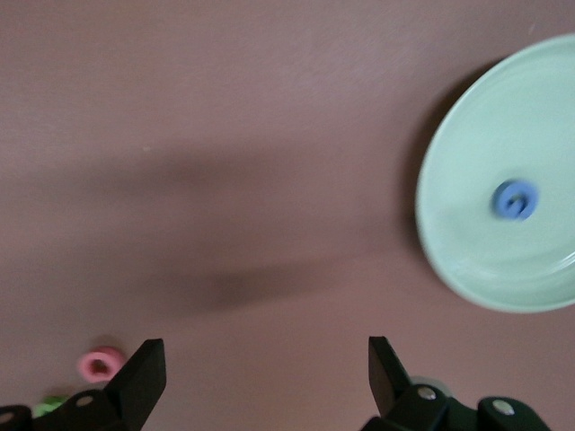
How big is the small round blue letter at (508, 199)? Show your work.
Physical size ~ 3.4 cm
Opposite edges: (492, 199), (537, 199)
Size in pixels = 537 - 492 = 45 px
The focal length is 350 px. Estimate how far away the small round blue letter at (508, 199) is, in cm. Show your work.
Distance = focal length * physical size / size in pixels = 350 * 3.4 / 45 = 26.4 cm
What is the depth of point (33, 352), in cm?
29.2
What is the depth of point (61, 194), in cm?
25.6
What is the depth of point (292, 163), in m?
0.257
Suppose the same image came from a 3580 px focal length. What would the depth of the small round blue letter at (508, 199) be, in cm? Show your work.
Distance = focal length * physical size / size in pixels = 3580 * 3.4 / 45 = 270.5 cm
